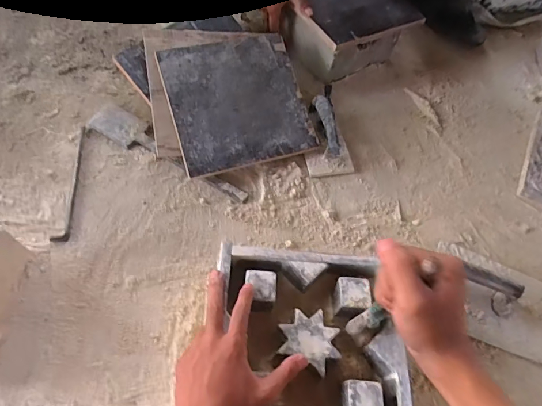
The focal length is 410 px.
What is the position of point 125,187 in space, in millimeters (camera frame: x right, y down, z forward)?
(-254, -28, 703)

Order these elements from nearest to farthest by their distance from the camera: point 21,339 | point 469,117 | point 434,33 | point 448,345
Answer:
point 448,345, point 21,339, point 469,117, point 434,33

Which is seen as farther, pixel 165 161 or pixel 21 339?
pixel 165 161

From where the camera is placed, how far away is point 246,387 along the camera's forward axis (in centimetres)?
41.6

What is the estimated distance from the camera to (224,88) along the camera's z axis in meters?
0.752

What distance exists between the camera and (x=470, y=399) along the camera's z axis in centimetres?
31.4

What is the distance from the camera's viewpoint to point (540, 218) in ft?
2.507

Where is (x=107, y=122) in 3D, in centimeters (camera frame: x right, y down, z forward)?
(-30.5, -15.0, 75.3)

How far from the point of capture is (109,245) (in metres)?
0.647

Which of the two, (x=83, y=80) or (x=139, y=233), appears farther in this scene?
(x=83, y=80)

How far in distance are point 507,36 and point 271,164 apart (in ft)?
2.442

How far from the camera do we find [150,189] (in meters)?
0.708

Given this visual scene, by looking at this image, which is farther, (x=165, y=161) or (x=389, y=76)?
(x=389, y=76)

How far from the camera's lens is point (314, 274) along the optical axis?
1.718 feet

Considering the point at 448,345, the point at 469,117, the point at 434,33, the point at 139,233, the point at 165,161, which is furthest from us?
the point at 434,33

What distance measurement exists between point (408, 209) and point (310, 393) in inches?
15.29

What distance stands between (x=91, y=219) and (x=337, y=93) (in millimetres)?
544

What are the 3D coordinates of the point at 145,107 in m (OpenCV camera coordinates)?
(-0.245, -0.186, 0.789)

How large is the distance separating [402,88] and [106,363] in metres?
0.777

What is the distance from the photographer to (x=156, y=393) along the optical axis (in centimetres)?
55.0

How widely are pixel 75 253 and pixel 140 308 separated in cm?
14.0

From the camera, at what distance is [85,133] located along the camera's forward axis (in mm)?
747

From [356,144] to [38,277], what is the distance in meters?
0.605
